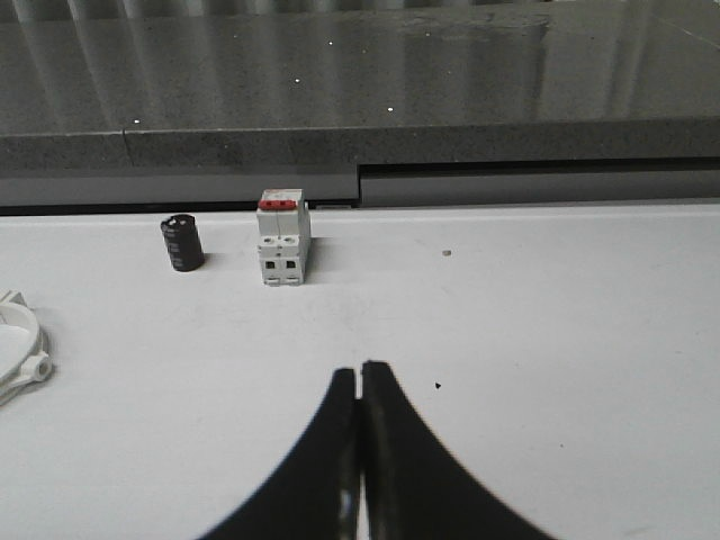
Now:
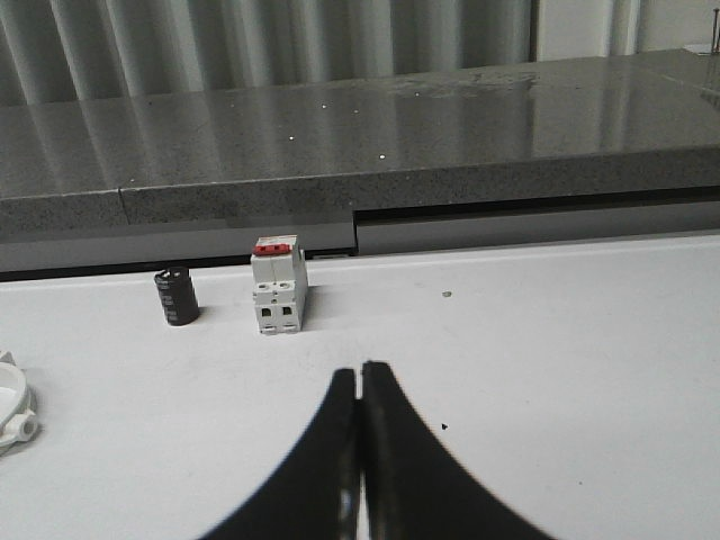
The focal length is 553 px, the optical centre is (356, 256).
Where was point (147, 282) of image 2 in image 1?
[151, 225]
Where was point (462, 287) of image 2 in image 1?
[462, 246]
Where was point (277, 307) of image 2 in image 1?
[281, 261]
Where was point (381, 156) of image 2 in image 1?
[389, 109]
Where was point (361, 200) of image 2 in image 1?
[367, 154]
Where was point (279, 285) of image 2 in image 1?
[284, 239]
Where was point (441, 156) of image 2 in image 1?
[450, 112]
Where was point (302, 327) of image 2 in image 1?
[304, 280]
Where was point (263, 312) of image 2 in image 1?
[268, 264]
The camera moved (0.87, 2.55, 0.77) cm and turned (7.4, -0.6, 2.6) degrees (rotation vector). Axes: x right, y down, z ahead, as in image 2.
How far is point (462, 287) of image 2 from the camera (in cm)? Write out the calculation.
Match in image 1: (462, 246)
Lens distortion: small
Corrected for the turn = (462, 246) rotated by (-7.4, 0.6, -2.6) degrees = (470, 313)
Parallax in y = 313 - 287 = 26 px
Pixels from centre = 313 - 256 = 57 px
Depth = (focal length × move down - pixels from centre × move ahead) / parallax = (553 × 2.55 - 57 × 0.77) / 26 = (1410.15 - 43.89) / 26 = 1366.26 / 26 = 52.5 cm
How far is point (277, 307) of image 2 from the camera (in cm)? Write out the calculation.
Match in image 1: (281, 261)
Lens distortion: small
Corrected for the turn = (281, 261) rotated by (-7.4, 0.6, -2.6) degrees = (288, 336)
Parallax in y = 336 - 307 = 29 px
Pixels from centre = 336 - 256 = 80 px
Depth = (focal length × move down - pixels from centre × move ahead) / parallax = (553 × 2.55 - 80 × 0.77) / 29 = (1410.15 - 61.6) / 29 = 1348.55 / 29 = 46.5 cm
